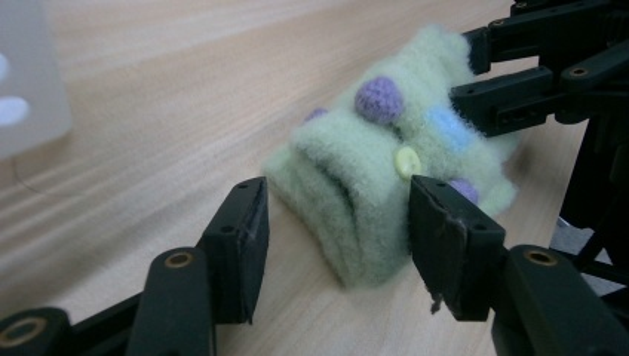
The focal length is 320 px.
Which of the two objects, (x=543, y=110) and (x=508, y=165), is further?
(x=508, y=165)

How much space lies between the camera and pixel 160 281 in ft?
0.19

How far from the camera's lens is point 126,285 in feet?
0.29

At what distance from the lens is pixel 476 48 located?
161 millimetres

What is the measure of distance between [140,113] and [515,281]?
0.12 m

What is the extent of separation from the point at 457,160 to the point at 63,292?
0.410 feet

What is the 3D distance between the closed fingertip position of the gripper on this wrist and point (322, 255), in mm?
23

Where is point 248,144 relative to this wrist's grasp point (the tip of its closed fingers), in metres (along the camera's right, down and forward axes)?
(-0.036, -0.021, 0.014)

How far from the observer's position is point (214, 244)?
0.219ft

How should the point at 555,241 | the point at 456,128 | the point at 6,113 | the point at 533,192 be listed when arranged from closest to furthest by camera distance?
the point at 6,113, the point at 456,128, the point at 533,192, the point at 555,241

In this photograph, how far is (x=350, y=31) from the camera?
196mm

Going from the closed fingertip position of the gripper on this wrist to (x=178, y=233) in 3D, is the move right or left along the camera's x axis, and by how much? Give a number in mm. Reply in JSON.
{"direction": "left", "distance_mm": 53}

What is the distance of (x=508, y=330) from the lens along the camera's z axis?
6.4 centimetres

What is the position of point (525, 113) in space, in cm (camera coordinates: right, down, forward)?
(8.3, -2.6, 12.6)

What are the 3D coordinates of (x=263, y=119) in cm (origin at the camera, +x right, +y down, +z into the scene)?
(-2.2, -2.5, 13.7)

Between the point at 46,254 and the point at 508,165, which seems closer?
the point at 46,254

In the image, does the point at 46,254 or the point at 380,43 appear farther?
the point at 380,43

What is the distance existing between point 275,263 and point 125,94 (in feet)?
0.27

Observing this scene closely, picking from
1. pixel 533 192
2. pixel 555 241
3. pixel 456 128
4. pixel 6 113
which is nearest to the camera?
pixel 6 113

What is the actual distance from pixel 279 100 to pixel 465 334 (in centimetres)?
12.6

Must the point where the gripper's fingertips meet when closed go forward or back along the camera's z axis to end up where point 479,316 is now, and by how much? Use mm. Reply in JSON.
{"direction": "back", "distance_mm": 43}

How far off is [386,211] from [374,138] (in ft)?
0.10

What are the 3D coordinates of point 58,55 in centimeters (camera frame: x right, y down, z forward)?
(-9.0, -4.3, 11.2)

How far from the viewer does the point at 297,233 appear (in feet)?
0.39

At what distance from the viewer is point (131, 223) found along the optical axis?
9.8 cm

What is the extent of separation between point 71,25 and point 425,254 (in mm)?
146

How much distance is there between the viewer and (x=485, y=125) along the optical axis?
0.427 ft
